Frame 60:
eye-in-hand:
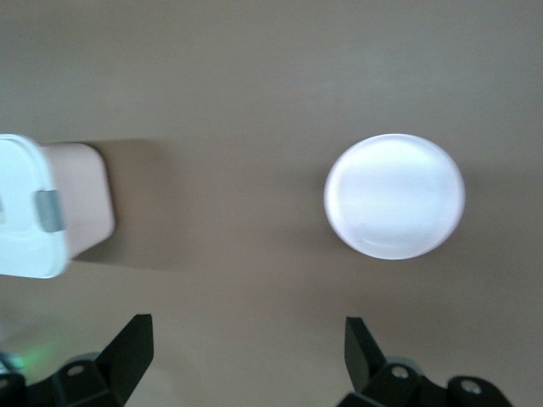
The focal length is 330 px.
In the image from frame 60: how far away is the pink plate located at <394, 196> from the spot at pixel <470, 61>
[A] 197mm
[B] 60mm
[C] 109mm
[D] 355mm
A
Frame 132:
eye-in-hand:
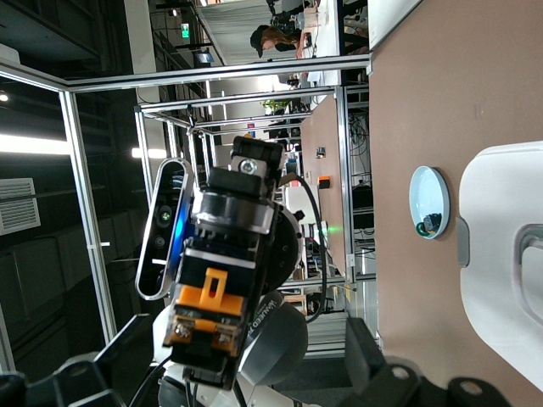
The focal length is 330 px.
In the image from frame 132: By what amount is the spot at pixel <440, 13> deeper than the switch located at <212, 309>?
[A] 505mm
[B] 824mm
A
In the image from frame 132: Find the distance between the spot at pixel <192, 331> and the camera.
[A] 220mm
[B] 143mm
A
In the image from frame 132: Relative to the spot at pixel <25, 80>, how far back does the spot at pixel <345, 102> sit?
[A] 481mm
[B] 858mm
B
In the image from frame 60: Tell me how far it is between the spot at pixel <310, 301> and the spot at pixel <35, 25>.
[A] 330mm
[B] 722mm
B
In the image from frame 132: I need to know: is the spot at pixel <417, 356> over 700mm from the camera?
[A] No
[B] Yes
B
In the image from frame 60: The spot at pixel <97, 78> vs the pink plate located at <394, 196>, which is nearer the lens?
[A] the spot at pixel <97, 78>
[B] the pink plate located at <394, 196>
B
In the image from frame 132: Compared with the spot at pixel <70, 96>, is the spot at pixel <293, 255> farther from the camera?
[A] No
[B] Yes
A
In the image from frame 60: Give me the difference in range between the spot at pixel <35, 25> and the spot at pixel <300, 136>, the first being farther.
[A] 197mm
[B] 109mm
B
